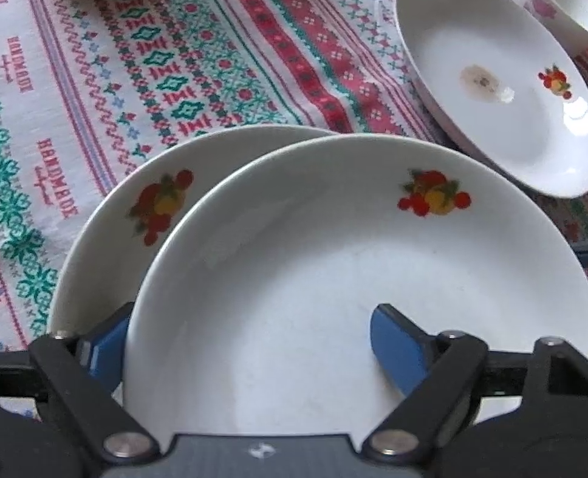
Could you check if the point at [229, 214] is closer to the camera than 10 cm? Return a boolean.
False

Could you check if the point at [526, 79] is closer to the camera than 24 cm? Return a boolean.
False

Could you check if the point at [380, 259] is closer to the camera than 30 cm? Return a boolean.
True

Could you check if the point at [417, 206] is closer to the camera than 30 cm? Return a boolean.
True

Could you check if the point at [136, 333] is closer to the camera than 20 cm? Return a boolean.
True

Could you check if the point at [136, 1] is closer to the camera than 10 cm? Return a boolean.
False

